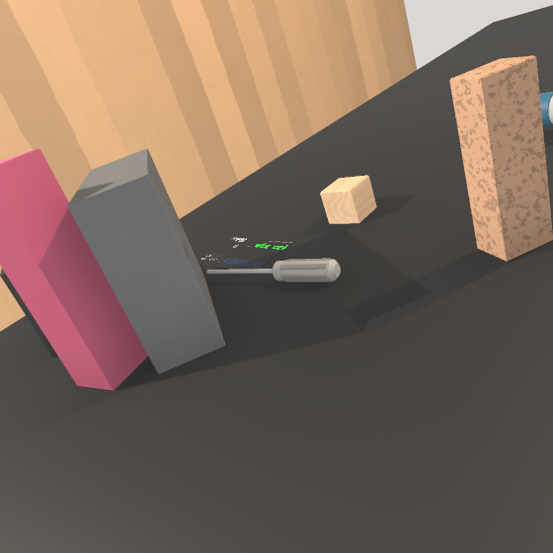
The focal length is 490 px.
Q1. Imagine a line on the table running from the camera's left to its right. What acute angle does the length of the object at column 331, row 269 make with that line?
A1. roughly 33 degrees

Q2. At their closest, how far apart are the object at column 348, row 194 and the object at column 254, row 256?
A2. roughly 3.6cm

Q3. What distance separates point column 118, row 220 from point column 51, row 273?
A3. roughly 4.9cm

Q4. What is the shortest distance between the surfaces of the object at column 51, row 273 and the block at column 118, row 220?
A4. roughly 0.5cm

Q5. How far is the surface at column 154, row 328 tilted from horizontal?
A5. roughly 90 degrees

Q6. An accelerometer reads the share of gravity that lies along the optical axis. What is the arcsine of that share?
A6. roughly 25 degrees

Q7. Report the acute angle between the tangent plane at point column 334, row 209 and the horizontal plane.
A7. roughly 90 degrees

